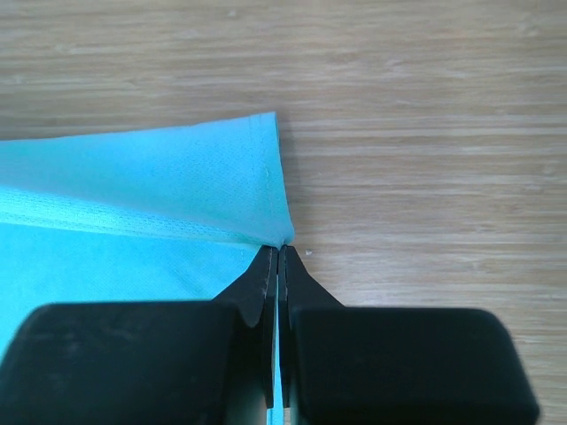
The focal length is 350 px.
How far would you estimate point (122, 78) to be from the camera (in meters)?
0.210

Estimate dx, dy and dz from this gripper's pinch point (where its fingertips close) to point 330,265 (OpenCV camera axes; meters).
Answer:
(0.029, 0.013, 0.052)

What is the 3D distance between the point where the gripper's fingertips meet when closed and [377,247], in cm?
7.5

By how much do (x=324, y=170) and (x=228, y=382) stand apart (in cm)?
17.0

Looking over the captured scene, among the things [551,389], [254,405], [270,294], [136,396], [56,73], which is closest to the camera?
[136,396]

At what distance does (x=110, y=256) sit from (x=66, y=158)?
0.207ft

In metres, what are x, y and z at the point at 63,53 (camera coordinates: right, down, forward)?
(-0.137, -0.098, 0.213)

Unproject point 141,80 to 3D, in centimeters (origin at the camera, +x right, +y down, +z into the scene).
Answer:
(-8.7, -8.0, 20.9)

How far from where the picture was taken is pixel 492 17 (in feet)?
0.643

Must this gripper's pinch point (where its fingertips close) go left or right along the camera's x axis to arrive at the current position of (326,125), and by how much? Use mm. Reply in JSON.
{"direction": "right", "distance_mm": 27}

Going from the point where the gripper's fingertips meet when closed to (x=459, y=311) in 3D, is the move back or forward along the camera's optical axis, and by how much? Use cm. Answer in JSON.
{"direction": "back", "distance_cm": 11.4}

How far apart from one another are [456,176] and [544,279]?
0.248 feet

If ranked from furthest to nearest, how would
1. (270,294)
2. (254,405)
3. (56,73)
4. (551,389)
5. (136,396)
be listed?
(56,73)
(551,389)
(270,294)
(254,405)
(136,396)

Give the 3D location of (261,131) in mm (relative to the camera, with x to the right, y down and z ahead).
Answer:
(-13, -46, 197)

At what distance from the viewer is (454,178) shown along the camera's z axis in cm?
19.7

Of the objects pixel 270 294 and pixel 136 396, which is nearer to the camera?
pixel 136 396

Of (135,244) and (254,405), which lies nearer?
(254,405)

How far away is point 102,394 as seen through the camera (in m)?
0.030

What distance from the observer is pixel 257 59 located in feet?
0.671

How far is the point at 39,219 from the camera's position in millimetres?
188

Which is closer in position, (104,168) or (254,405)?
(254,405)

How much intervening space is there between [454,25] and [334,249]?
0.146 meters

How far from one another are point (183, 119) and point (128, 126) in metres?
0.035

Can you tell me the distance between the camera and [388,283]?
0.199 m

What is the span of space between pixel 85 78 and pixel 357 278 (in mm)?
205

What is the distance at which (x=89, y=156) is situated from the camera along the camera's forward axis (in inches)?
7.92

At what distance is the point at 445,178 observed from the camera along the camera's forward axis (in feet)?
0.647
